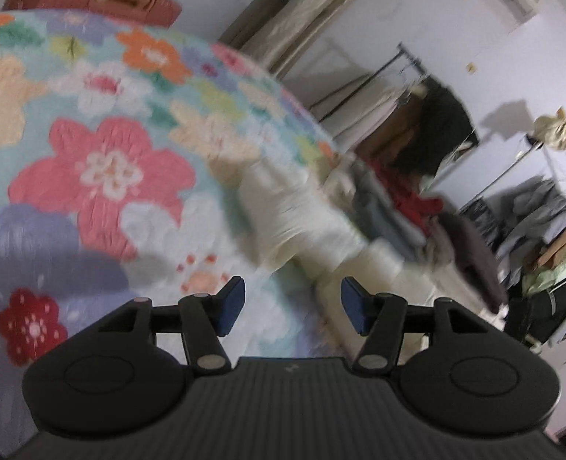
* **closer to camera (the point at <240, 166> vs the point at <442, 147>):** point at <240, 166>
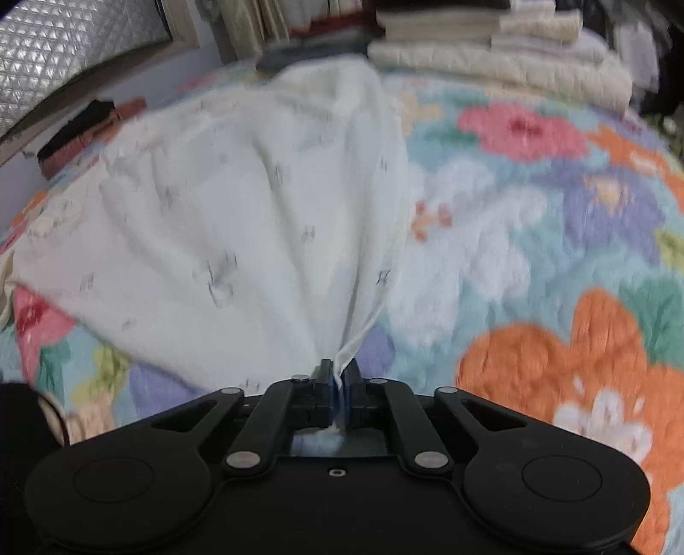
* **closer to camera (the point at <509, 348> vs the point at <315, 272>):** point at <509, 348>
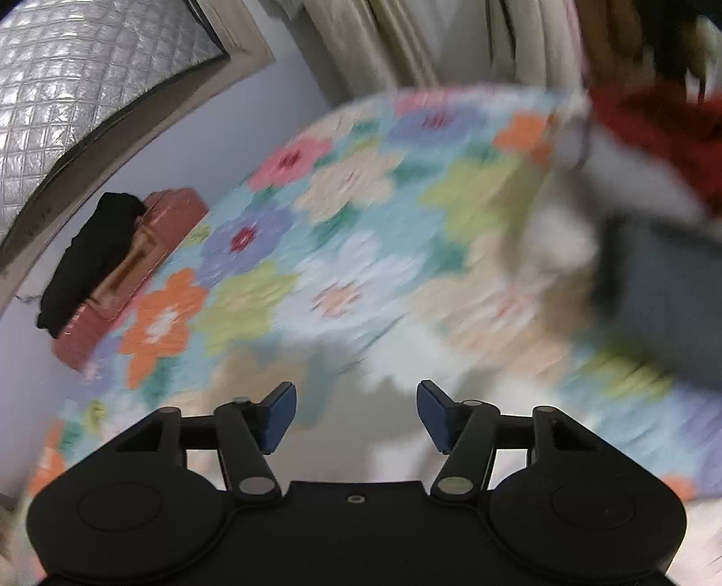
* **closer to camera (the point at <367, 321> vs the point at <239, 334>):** point at <367, 321>
